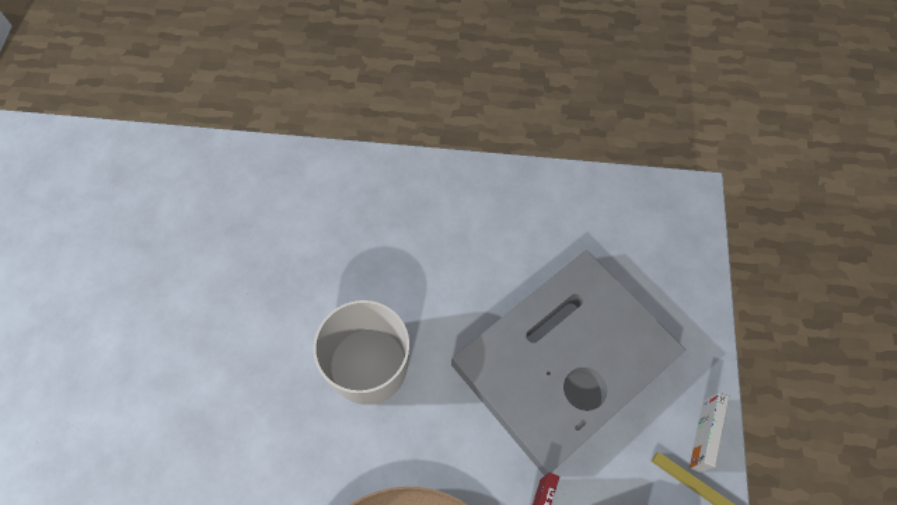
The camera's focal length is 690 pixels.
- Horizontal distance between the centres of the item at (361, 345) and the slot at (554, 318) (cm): 22.2 centimetres
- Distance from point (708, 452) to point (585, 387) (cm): 14.6 centimetres
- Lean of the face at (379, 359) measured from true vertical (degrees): 90 degrees
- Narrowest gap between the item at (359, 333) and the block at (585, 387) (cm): 4.8 centimetres
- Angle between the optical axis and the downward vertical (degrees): 24 degrees
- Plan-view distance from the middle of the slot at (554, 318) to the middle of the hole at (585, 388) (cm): 8.7 centimetres
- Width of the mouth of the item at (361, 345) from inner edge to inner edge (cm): 9.6 centimetres
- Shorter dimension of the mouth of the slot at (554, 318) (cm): 1.6 centimetres
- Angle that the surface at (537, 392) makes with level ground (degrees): 0 degrees
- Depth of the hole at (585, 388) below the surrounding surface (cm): 2.9 centimetres
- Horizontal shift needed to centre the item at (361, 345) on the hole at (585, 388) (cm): 24.7 centimetres
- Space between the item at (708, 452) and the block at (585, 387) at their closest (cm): 5.5 centimetres
